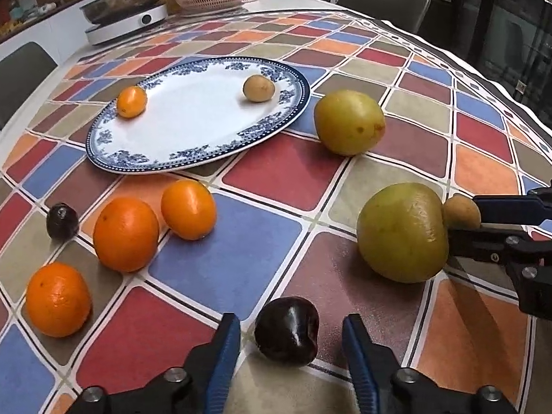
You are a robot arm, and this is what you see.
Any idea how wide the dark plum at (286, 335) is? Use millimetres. 26
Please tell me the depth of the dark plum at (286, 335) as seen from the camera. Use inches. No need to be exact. 4
